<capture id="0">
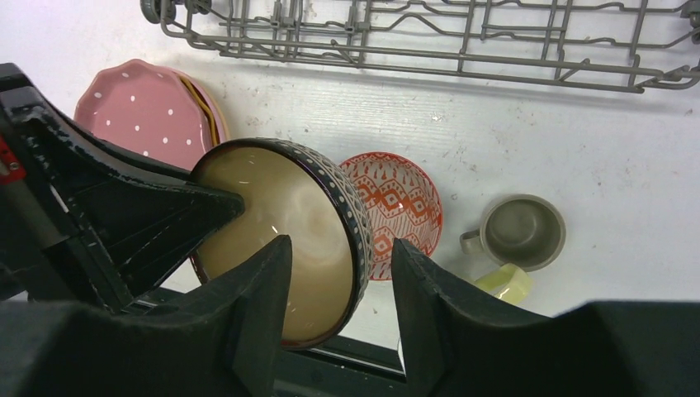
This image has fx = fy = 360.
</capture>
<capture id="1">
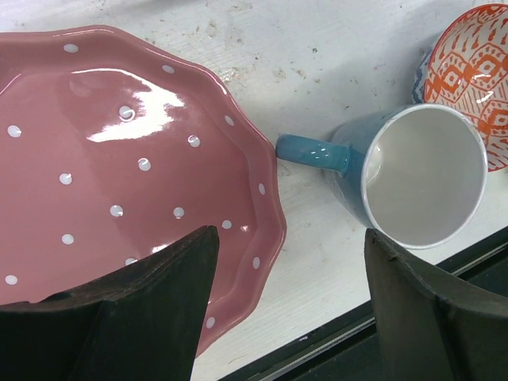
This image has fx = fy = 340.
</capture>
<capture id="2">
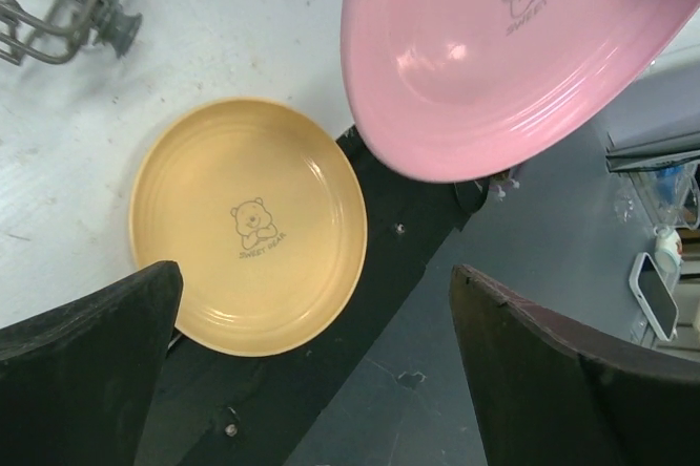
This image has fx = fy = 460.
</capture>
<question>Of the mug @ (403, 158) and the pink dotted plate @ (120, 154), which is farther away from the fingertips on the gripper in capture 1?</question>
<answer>the mug</answer>
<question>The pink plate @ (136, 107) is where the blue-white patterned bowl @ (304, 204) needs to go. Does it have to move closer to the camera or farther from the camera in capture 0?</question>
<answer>farther</answer>
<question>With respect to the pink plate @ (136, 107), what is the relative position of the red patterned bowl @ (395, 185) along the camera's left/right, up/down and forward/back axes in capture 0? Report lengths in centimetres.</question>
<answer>right: 28.0 cm / down: 8.7 cm / back: 2.8 cm</answer>
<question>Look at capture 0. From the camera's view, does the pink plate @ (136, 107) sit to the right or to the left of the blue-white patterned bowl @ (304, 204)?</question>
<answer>left</answer>
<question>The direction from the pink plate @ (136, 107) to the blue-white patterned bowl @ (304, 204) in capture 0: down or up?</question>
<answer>down</answer>
